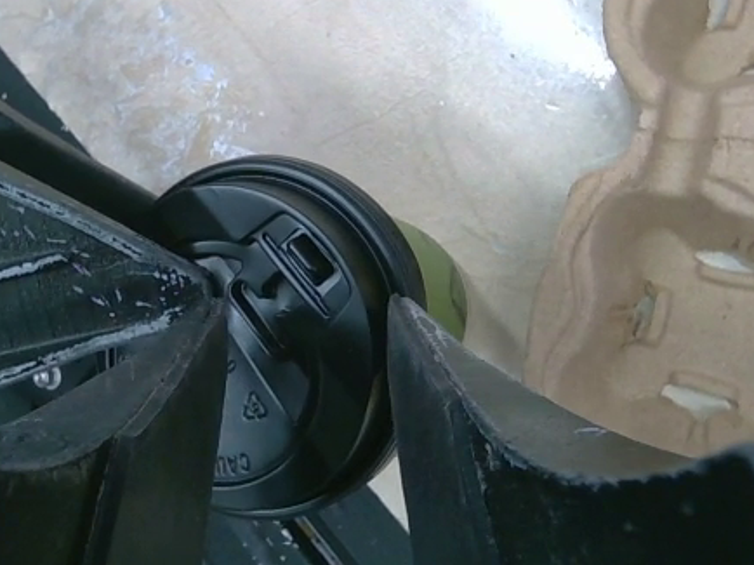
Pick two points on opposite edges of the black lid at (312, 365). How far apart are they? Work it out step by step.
Actual span ≈ 8.1 cm
Opposite edges: (271, 157), (338, 496)
Span in pixels = sqrt((338 - 271)^2 + (496 - 157)^2) = 346 px
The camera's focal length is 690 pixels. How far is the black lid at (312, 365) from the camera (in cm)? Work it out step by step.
Depth = focal length * actual span / span in pixels = 690 * 8.1 / 346 = 16.2 cm
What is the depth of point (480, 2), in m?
0.258
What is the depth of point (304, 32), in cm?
29.1
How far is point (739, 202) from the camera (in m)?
0.182
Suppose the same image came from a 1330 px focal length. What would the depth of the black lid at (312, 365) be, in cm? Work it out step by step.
Depth = focal length * actual span / span in pixels = 1330 * 8.1 / 346 = 31.1 cm
